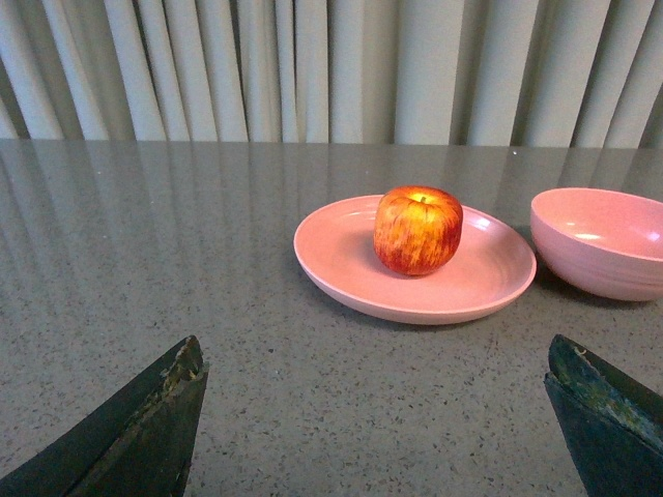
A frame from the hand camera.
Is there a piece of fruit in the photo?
Yes, there is a piece of fruit in view.

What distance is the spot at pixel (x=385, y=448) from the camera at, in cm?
About 20.4 centimetres.

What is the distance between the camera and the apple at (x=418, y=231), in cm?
About 29.9 centimetres.

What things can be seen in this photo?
An apple, a plate, a bowl, a grey speckled surface, a pale backdrop with vertical folds or panels, and two dark gripper fingers are in view.

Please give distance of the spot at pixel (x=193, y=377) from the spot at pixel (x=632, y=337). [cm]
About 30.7 centimetres.

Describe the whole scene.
A red and yellow apple sits on a pink plate on a grey speckled surface, with a pink bowl to the right that is cut off by the edge of the photo. Pale vertical folds or panels run along the background, and two dark gripper fingers reach in from the bottom corners.

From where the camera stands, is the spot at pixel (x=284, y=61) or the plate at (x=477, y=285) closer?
The plate at (x=477, y=285).

